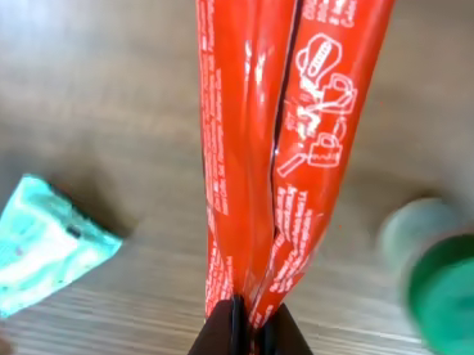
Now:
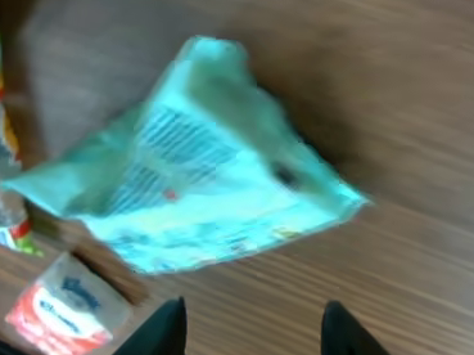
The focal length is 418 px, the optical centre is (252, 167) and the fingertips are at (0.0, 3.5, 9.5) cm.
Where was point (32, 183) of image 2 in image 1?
out of view
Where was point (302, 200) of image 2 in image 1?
[87, 244]
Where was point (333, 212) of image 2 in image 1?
[106, 251]
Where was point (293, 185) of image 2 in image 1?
[81, 237]
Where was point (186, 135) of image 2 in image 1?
[24, 220]
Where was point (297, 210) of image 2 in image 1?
[87, 250]
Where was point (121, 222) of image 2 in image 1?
out of view
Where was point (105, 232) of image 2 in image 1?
out of view
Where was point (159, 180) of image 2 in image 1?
[12, 245]
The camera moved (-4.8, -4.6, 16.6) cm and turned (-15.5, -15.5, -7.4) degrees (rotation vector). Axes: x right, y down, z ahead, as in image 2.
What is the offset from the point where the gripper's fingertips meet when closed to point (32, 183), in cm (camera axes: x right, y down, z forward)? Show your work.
Match in image 1: out of view, so can't triangulate
Depth by eye ≈ 16.1 cm
Right of the camera = (x − centre x) × depth ÷ focal length = (32 − 252) × 16.1 ÷ 418 = -8.5 cm
Down from the camera = (y − centre y) × depth ÷ focal length = (183 − 167) × 16.1 ÷ 418 = 0.6 cm
From the fingertips = (right, down, depth) − fingertips = (-8.5, 0.6, 16.1) − (0.0, 3.5, 9.5) = (-8.5, -2.9, 6.6) cm
Between the fingers? no
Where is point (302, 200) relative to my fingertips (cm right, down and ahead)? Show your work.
Match in image 1: (87, 244)
Lens distortion: small
Corrected for the turn = (87, 244) rotated by (15.5, 15.5, 7.4) degrees = (208, 115)
Disparity in x = 208 − 302 = -94 px
Pixels from centre = 208 − 252 = -44 px
Depth = (focal length × move right − pixels from centre × move ahead) ÷ disparity = (418 × (-4.8) − (-44) × 16.6) ÷ (-94) = (-2006.4 − (-730.4)) ÷ (-94) = -1276 ÷ (-94) = 13.6 cm
Right of the camera = (x − centre x) × depth ÷ focal length = (302 − 252) × 13.6 ÷ 418 = 1.6 cm
Down from the camera = (y − centre y) × depth ÷ focal length = (200 − 167) × 13.6 ÷ 418 = 1.1 cm
From the fingertips = (right, down, depth) − fingertips = (1.6, 1.1, 13.6) − (0.0, 3.5, 9.5) = (1.6, -2.4, 4.1) cm
Between the fingers? no
